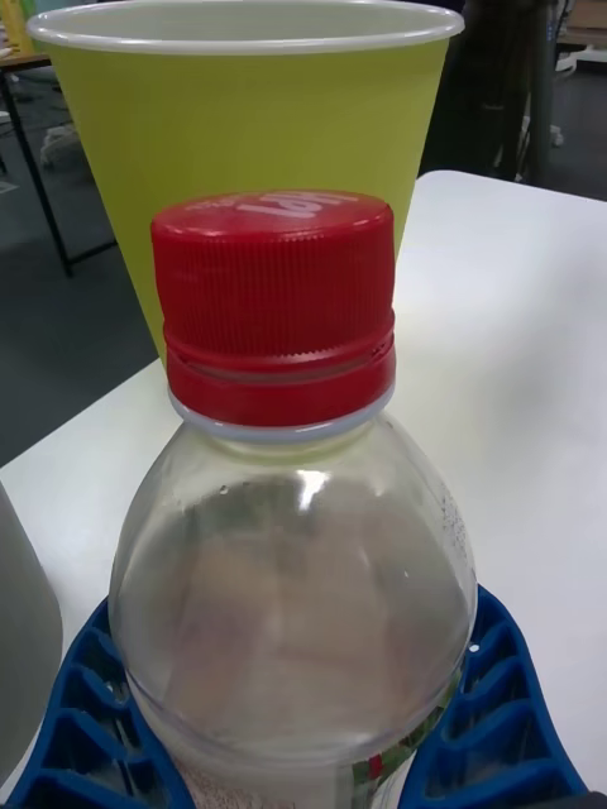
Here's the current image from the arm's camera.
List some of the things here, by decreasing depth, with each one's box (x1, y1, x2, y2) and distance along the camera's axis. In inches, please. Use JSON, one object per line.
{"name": "grey cylindrical object", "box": [529, 0, 556, 187], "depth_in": 38.8}
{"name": "green paper cup", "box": [28, 0, 463, 355], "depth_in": 7.5}

